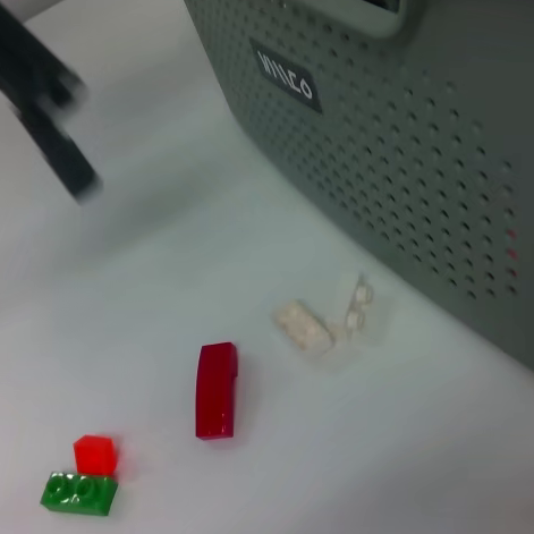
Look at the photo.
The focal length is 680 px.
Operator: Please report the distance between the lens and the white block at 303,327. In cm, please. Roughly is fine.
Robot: 33 centimetres
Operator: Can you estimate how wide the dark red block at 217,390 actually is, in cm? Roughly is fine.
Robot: 2 centimetres
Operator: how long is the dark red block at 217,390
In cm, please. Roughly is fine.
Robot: 5 centimetres
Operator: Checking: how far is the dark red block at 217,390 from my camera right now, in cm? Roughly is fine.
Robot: 31 centimetres
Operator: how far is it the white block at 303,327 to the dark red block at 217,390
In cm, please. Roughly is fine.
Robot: 5 centimetres
